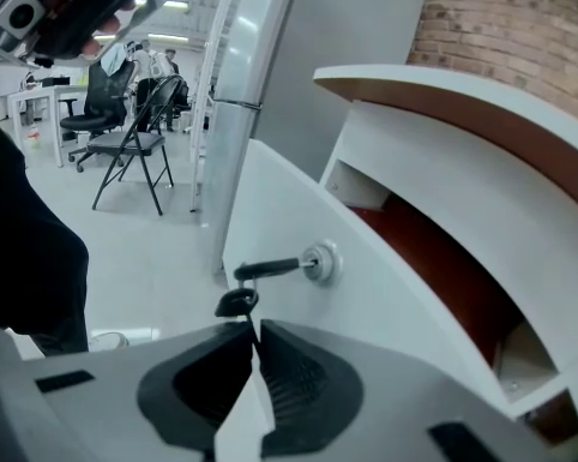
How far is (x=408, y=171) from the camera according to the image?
0.153 metres

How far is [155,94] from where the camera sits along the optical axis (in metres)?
0.564

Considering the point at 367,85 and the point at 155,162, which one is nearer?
the point at 367,85

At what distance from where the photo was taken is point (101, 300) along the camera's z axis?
441 mm

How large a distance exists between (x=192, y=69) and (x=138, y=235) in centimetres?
480.9

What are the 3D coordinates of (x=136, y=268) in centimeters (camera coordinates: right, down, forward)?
(-66.2, 17.1, 61.5)

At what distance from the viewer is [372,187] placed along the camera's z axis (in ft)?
0.870

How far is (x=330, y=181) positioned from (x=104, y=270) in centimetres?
91.8

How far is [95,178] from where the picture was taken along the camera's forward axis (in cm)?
97.7

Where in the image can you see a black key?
[276,268]

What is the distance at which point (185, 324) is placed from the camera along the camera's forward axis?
54.2 cm

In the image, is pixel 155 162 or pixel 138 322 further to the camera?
pixel 155 162

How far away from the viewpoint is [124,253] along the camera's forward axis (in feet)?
2.076

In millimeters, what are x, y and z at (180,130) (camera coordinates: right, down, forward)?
(-1960, -1900, 2706)

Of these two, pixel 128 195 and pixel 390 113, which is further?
pixel 128 195

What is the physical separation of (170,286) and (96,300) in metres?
0.311

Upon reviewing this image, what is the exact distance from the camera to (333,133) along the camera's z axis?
0.568m

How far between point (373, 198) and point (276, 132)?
1.125 feet
